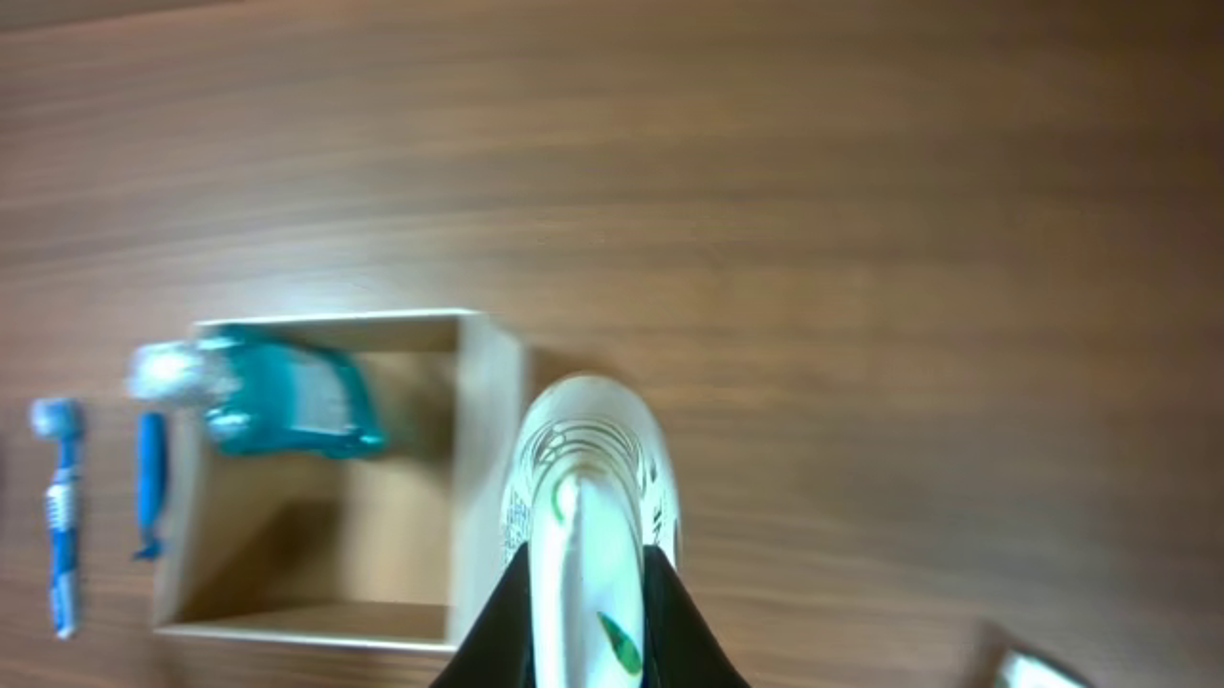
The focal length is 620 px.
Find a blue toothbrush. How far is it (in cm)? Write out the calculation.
Pixel: (52, 411)
Endpoints: (54, 399), (76, 612)
Apparent size = √((76 − 54)² + (612 − 399)²) = 214 px
Actual size ≈ 17.0 cm
Depth = focal length × actual size ÷ apparent size = 620 × 17.0 ÷ 214 = 49.3 cm
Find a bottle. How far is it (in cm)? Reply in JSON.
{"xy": [278, 390], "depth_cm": 35.6}
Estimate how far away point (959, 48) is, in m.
0.445
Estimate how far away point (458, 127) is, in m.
0.506
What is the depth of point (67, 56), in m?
0.604
